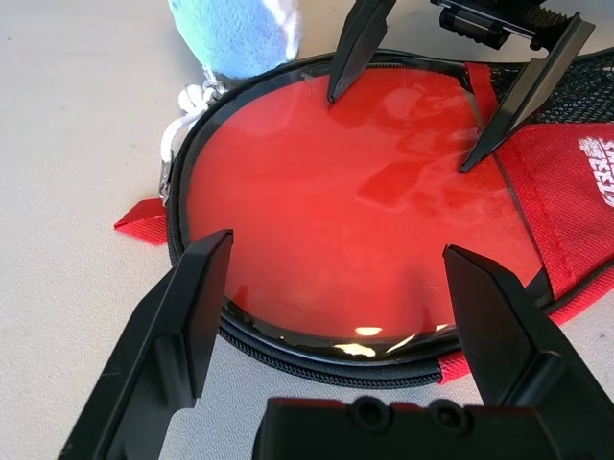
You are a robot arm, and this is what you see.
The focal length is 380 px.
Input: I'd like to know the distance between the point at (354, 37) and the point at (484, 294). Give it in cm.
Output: They're about 15.1 centimeters apart.
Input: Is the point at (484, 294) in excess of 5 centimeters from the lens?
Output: yes
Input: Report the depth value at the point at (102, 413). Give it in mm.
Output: 61 millimeters from the camera.
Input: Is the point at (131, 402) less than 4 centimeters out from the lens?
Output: no
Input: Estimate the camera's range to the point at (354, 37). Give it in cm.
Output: About 19.2 centimeters from the camera.
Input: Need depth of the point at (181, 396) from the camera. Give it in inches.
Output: I'd estimate 3.4 inches.
